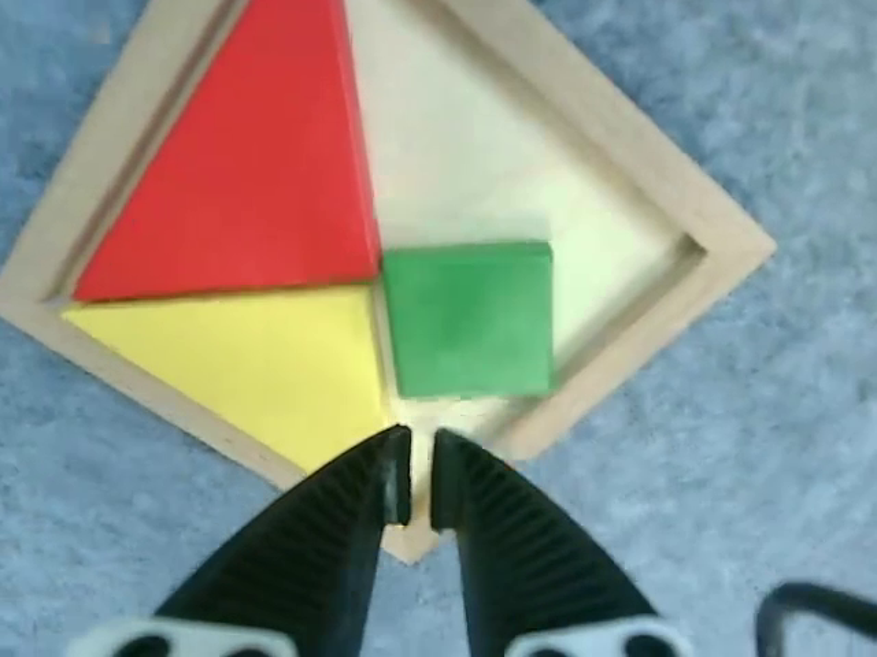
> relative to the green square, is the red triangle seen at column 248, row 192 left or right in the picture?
Left
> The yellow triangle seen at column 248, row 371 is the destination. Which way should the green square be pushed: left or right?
Left
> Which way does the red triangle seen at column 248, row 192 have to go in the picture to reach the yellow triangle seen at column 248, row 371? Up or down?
Down
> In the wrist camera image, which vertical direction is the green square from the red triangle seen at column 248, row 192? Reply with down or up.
Down
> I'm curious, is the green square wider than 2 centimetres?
Yes
